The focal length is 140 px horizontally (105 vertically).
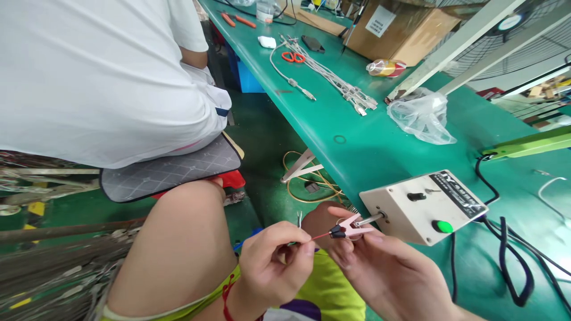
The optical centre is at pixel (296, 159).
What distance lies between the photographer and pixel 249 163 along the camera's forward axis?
108.7 centimetres

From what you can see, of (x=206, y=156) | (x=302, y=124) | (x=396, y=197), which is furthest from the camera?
(x=206, y=156)

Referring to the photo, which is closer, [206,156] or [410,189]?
[410,189]

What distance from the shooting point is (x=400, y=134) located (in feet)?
1.26

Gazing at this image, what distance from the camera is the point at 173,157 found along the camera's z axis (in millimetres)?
456

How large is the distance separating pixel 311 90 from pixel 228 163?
0.41 meters

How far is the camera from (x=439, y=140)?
37.1 cm

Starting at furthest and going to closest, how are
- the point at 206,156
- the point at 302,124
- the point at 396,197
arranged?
the point at 206,156, the point at 302,124, the point at 396,197

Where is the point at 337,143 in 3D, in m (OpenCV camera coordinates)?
(0.089, -0.045, 0.302)

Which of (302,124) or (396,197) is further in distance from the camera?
(302,124)

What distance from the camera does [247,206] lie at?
35.65 inches

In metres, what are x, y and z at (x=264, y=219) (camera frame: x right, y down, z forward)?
(-0.203, 0.509, 0.889)

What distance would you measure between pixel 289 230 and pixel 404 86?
58.2 cm

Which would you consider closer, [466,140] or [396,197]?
[396,197]

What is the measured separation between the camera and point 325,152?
28.3cm

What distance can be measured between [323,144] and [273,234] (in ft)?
0.73

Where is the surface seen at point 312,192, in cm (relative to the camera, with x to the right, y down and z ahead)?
(12.1, 32.2, 101.2)

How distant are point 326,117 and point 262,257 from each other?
13.71 inches

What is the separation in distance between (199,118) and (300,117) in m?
0.26

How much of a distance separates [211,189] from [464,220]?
1.504 feet

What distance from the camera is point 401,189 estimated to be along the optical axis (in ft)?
0.64

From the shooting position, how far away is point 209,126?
400mm

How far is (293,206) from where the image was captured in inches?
37.81
